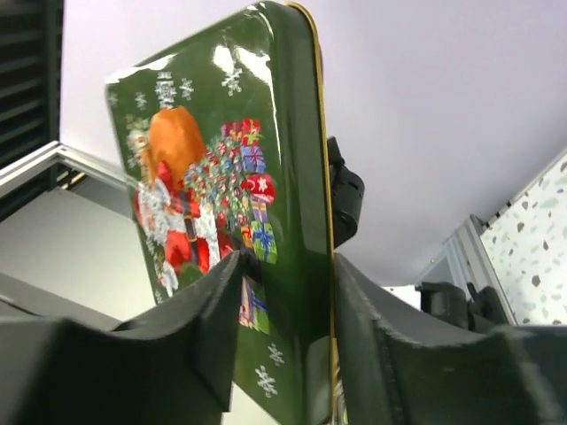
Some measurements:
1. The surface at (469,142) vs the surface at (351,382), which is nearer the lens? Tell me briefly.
The nearer one is the surface at (351,382).
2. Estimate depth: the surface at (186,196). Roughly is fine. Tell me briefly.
177 mm.
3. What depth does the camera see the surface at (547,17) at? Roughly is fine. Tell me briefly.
525 mm from the camera.
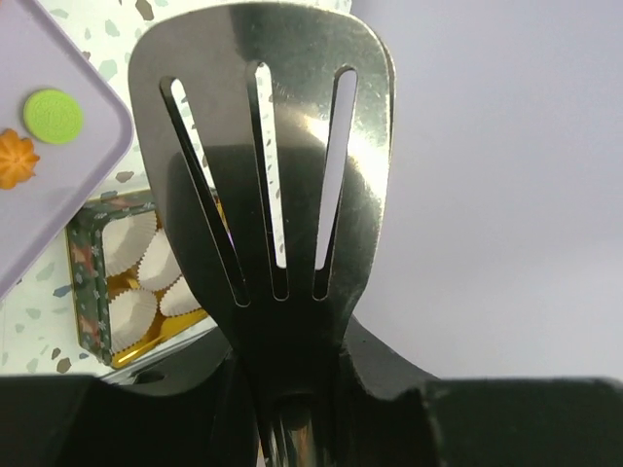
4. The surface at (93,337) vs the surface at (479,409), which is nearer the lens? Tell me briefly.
The nearer one is the surface at (479,409).
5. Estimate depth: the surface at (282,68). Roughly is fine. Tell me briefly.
67 mm.
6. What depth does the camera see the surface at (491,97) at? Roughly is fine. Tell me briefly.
617 mm from the camera.
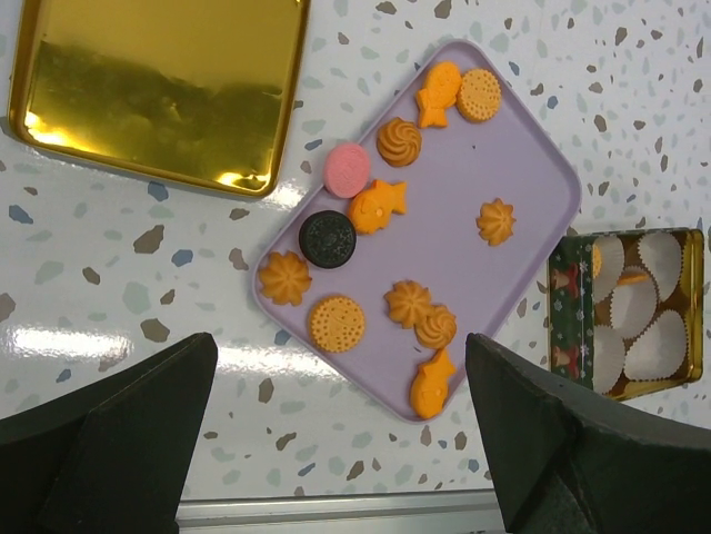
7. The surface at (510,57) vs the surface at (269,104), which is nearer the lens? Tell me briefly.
The nearer one is the surface at (269,104).
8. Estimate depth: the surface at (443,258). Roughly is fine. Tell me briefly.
403 mm.
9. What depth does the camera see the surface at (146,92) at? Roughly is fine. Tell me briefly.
305 mm from the camera.
